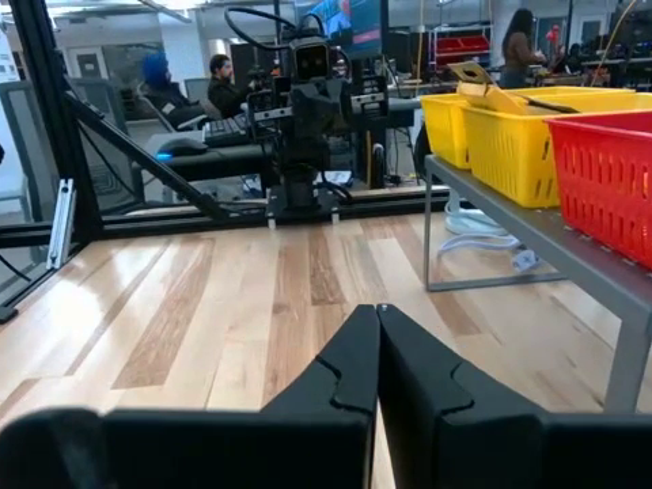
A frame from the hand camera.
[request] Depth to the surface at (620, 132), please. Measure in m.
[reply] 0.17 metres
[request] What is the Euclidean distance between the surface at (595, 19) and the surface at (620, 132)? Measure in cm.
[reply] 476 centimetres
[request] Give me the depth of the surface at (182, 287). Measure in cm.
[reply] 56 centimetres
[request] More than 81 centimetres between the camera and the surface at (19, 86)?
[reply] Yes
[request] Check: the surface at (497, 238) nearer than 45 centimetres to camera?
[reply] No
